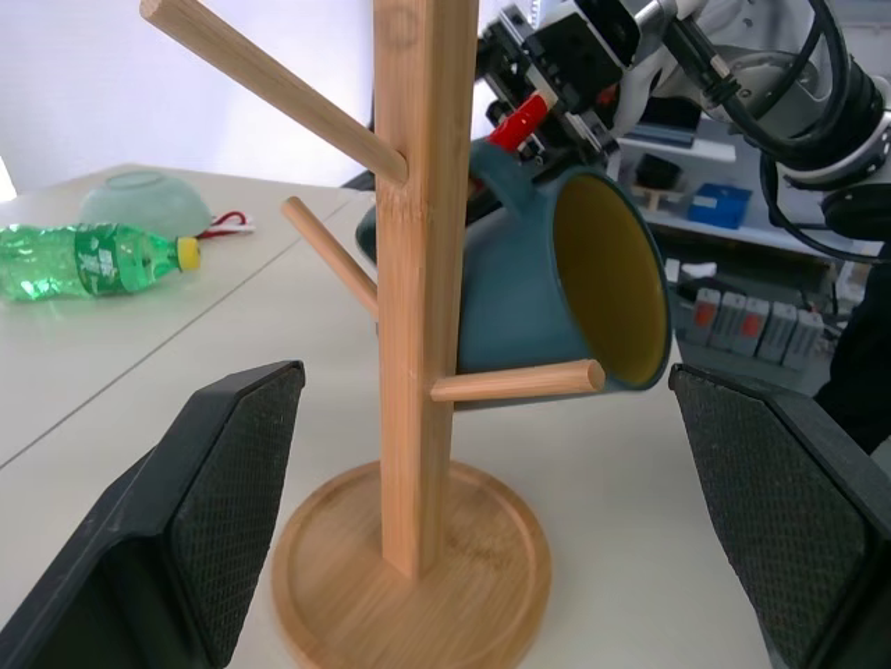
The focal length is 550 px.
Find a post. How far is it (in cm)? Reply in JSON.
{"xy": [425, 38], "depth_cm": 14.0}
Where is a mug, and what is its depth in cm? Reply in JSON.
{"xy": [533, 257], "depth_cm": 17.4}
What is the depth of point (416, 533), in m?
0.228
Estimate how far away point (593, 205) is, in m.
0.213
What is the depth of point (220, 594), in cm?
6.7
